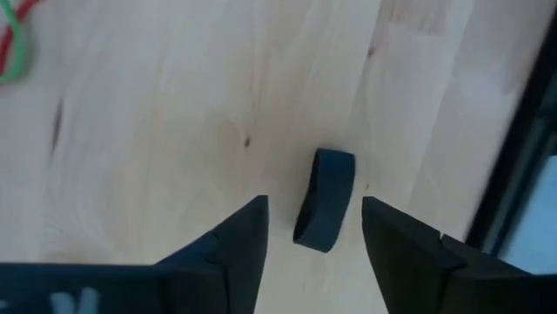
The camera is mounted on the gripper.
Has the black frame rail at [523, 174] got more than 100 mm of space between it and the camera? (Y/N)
Y.
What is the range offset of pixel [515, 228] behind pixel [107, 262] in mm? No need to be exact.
22 mm.
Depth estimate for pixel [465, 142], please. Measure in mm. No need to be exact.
157 mm.
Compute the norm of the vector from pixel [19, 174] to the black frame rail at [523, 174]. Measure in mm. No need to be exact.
269 mm.
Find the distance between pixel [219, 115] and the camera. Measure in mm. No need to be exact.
138 mm.
